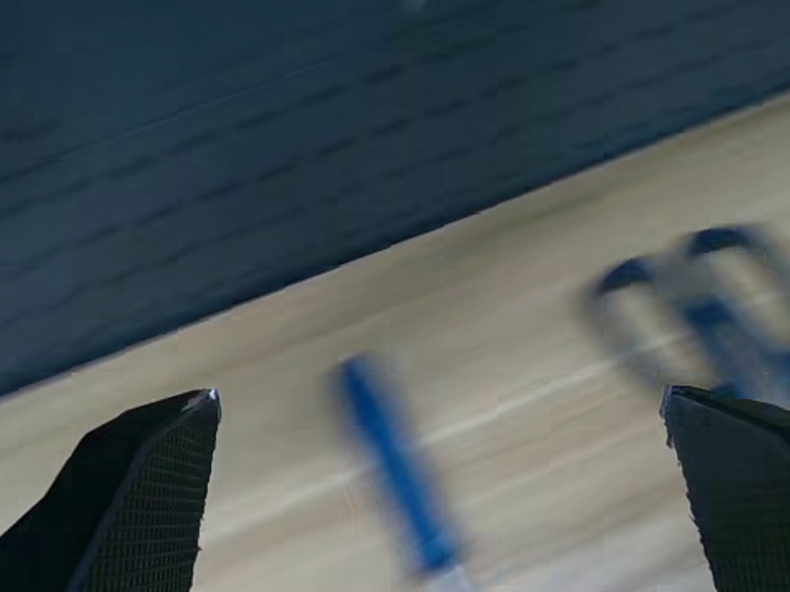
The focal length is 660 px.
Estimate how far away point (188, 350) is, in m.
0.301
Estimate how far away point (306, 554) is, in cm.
24.1
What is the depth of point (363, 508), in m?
0.247
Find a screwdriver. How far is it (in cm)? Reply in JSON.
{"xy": [375, 413], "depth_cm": 26.8}
